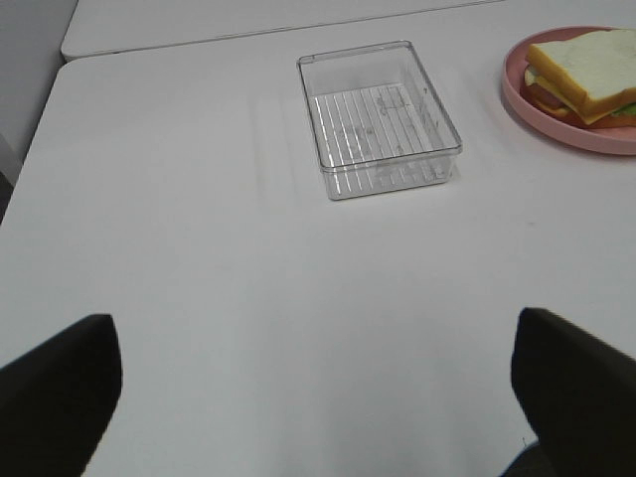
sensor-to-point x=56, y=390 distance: 93 millimeters
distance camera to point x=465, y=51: 634 millimeters
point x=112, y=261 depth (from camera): 455 millimeters
